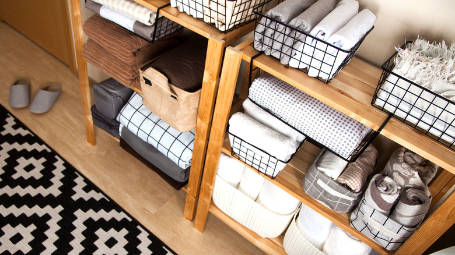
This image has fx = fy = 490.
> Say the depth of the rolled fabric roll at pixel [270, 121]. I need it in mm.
1657 mm
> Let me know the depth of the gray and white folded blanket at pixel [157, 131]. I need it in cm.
208.2 cm
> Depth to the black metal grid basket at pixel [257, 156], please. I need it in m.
1.679 m
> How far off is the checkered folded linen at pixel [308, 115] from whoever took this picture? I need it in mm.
1508 mm
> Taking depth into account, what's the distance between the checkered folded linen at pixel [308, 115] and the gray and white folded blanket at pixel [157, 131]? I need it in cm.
79.6 cm
